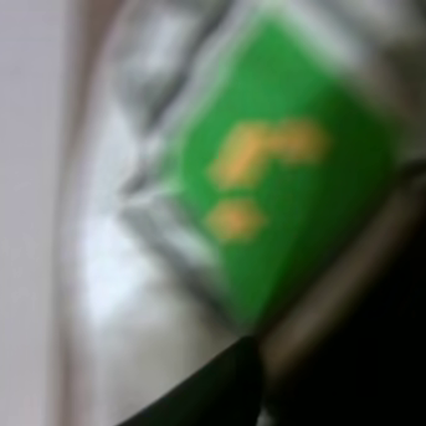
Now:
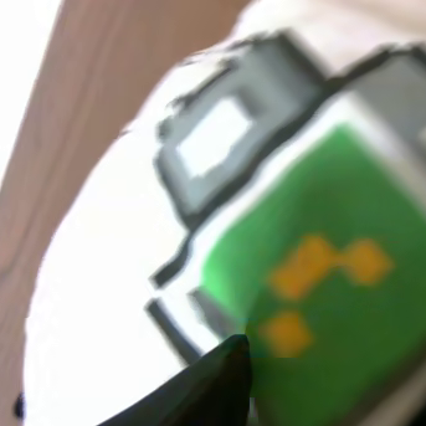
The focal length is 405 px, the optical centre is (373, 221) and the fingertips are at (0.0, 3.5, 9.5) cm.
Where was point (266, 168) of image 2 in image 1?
[199, 63]
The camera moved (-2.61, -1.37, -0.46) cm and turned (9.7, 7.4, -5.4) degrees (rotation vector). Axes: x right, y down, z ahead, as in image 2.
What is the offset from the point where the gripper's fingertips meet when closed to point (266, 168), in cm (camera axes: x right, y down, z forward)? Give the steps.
In image 1: (199, 63)
Lens distortion: small
With the camera's turn undone = (199, 63) rotated by (-9.7, -7.4, 5.4) degrees = (158, 113)
Parallax in x = 158 - 266 = -108 px
Pixels from centre = 158 - 373 = -215 px
Depth = (focal length × move right - pixels from centre × move ahead) / parallax = (405 × (-2.61) - (-215) × (-0.46)) / (-108) = (-1057.05 - 98.9) / (-108) = -1155.95 / (-108) = 10.7 cm
Right of the camera = (x - centre x) × depth / focal length = (266 - 373) × 10.7 / 405 = -2.8 cm
Down from the camera = (y - centre y) × depth / focal length = (168 - 221) × 10.7 / 405 = -1.4 cm
Offset = (right, down, depth) - fingertips = (-2.8, -1.4, 10.7) - (0.0, 3.5, 9.5) = (-2.8, -4.9, 1.2) cm
Between the fingers? no
